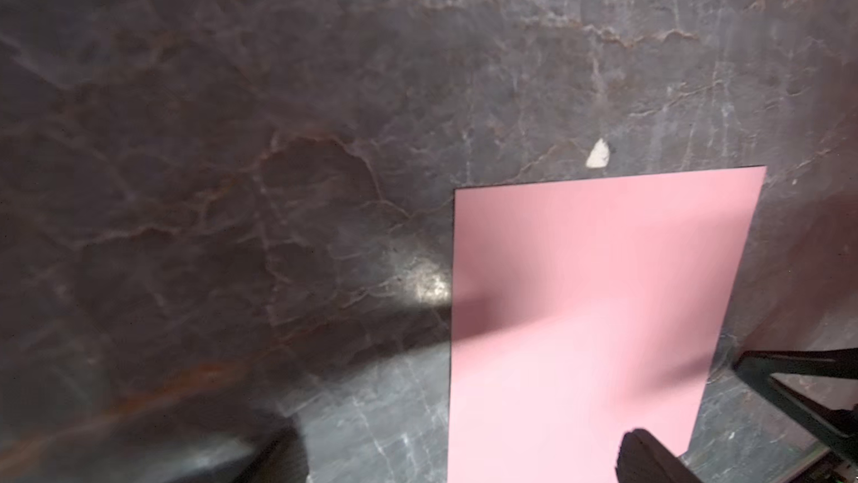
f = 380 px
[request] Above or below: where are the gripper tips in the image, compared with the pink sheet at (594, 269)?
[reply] below
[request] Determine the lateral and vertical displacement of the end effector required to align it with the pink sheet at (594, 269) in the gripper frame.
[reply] 0.04 m right, 0.02 m up
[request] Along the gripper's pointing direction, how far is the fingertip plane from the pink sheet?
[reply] 0.05 m
